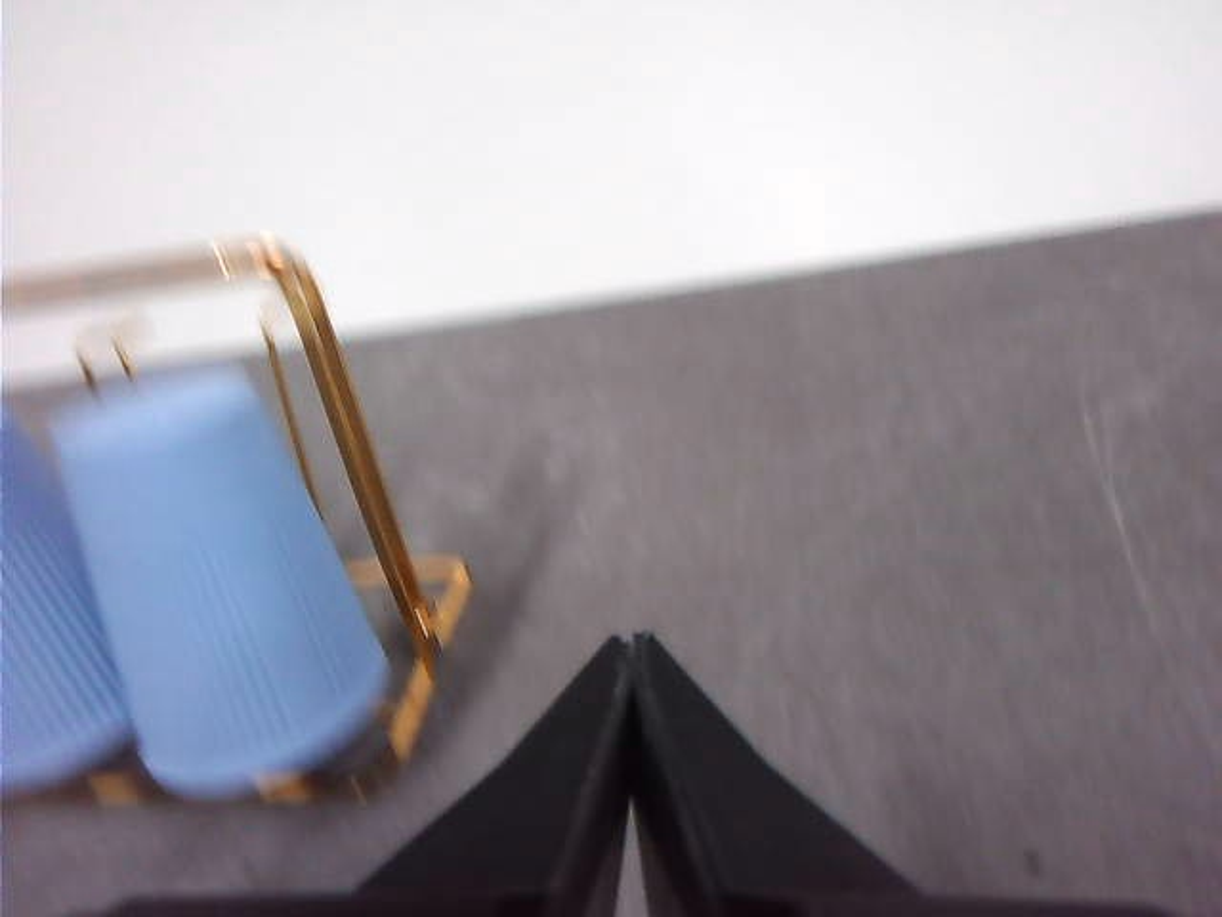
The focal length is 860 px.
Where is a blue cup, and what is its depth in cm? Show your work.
Location: (249, 650)
Edge pixels: (170, 376), (281, 771)
Size in the image = sqrt((281 - 170)^2 + (771 - 376)^2) = 410 px
Real size: about 12.7 cm
Distance = focal length * real size / size in the image = 860 * 12.7 / 410 = 26.6 cm
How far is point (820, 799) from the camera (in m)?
0.275
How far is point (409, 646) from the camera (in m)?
0.378
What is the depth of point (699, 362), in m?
0.592
